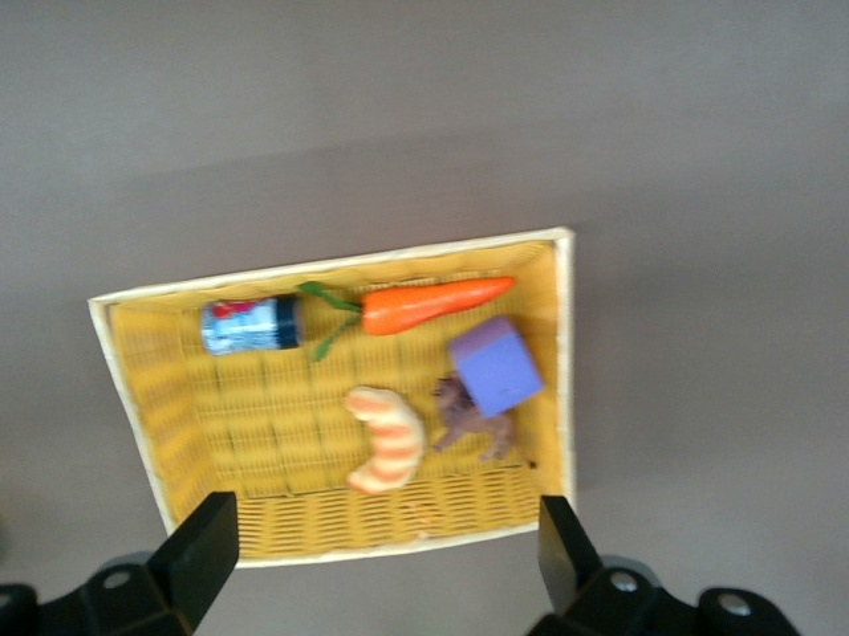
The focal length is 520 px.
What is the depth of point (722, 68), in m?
0.448
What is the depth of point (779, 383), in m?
0.544
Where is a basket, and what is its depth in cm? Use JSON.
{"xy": [255, 424], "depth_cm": 51.6}
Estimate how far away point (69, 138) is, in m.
0.432
